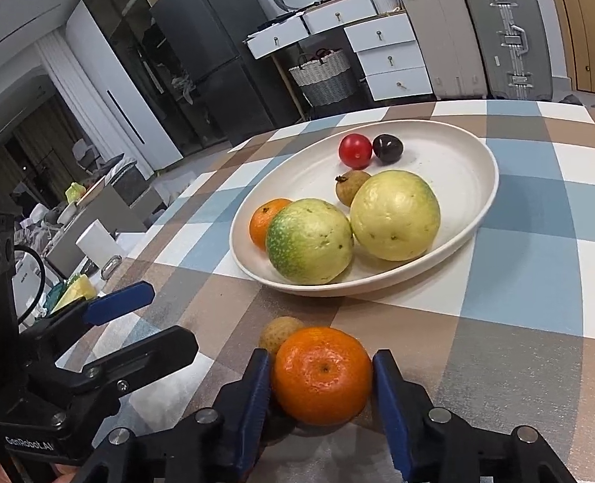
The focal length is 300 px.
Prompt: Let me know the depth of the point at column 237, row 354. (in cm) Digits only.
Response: 18.7

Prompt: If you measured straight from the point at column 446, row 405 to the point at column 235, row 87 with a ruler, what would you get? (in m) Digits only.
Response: 2.952

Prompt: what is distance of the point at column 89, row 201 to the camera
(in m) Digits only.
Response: 1.253

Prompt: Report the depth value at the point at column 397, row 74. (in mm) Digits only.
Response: 1761

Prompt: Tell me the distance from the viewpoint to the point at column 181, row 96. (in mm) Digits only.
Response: 3148

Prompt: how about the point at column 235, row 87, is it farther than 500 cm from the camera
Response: No.

